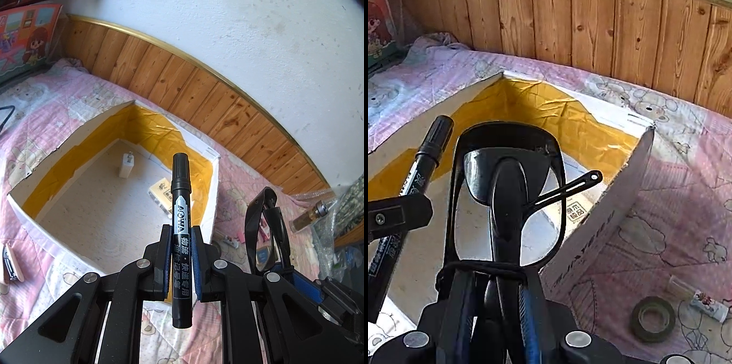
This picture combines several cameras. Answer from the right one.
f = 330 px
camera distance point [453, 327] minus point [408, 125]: -25cm
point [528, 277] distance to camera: 11cm
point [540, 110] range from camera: 42cm
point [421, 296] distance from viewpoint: 30cm
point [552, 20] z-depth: 62cm
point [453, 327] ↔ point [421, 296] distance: 26cm
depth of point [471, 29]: 72cm
